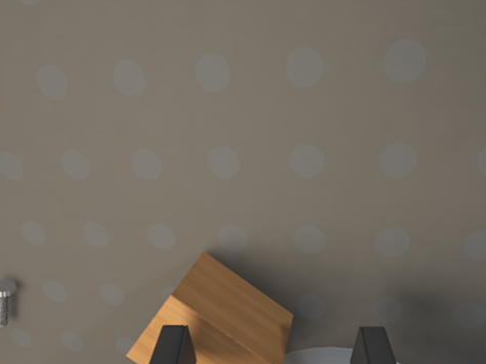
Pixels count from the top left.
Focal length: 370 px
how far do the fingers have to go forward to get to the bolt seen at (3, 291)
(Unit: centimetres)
Around 4.3 cm forward.
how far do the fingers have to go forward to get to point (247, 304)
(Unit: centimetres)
Around 2.2 cm forward.
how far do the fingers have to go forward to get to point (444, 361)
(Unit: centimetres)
Around 1.2 cm forward.
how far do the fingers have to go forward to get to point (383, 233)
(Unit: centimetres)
Around 3.4 cm forward.
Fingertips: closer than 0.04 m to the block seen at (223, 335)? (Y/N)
Y
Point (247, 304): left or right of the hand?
Left!
